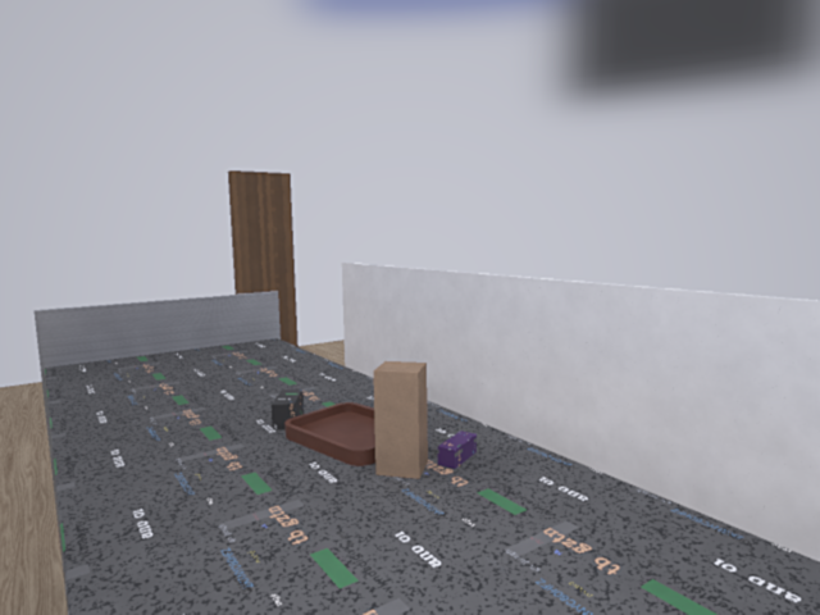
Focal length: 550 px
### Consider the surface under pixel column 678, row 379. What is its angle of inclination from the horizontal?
about 90°

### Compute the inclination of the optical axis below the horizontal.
about 8°

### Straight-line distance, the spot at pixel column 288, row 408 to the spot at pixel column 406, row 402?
about 32 cm

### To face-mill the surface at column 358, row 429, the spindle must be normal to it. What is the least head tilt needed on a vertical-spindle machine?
about 0°

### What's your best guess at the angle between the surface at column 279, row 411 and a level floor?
about 90°

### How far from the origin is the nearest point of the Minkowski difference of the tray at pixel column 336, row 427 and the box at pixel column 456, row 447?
about 7 cm

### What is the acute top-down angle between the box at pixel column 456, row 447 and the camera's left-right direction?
about 57°

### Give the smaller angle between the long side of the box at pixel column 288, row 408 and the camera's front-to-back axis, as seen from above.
about 1°

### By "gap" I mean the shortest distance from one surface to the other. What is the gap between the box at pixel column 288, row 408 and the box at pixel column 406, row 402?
about 23 cm

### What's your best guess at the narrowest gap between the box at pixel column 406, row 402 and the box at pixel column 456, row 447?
about 2 cm

